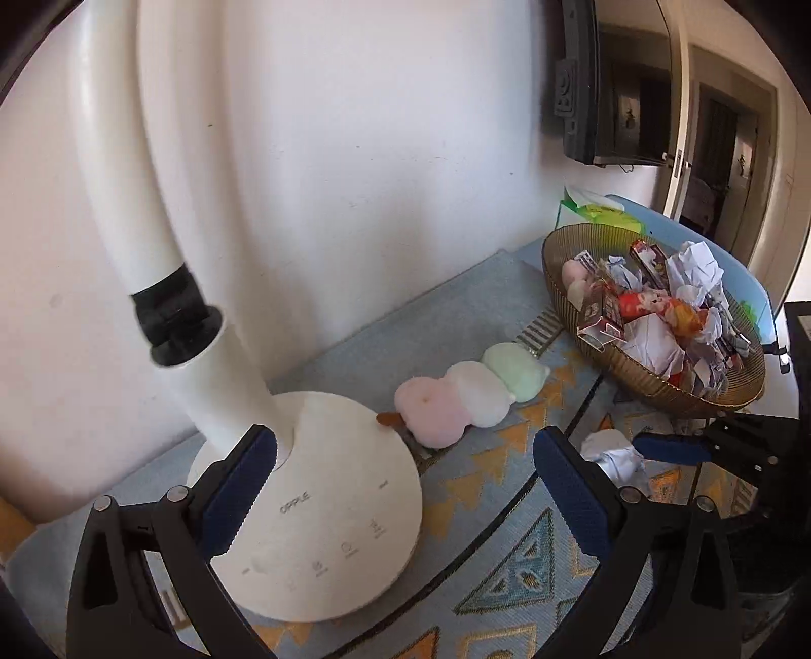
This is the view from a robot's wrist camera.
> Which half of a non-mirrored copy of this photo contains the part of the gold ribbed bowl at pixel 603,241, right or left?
right
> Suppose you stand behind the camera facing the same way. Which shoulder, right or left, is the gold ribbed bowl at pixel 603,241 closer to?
right
